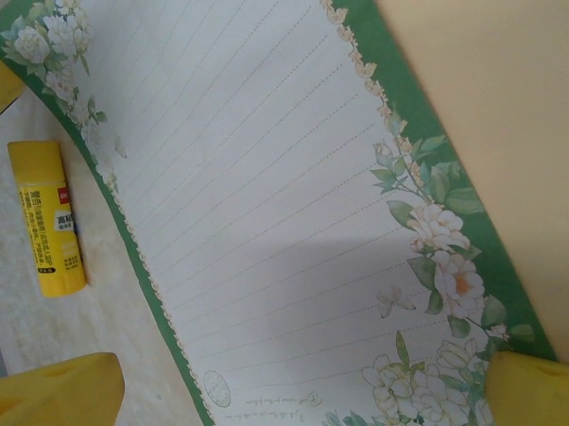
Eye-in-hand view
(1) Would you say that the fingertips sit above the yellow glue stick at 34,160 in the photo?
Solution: no
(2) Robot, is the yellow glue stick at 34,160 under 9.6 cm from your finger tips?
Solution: no
